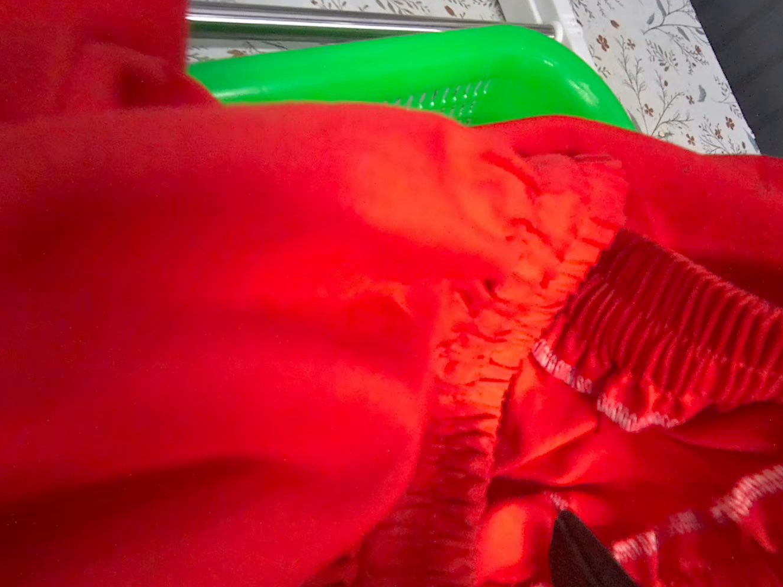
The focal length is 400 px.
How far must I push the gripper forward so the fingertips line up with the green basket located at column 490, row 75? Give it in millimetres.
162 millimetres.
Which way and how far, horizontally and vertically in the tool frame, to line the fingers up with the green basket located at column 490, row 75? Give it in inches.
Right by 1.4 inches / up by 3.7 inches.
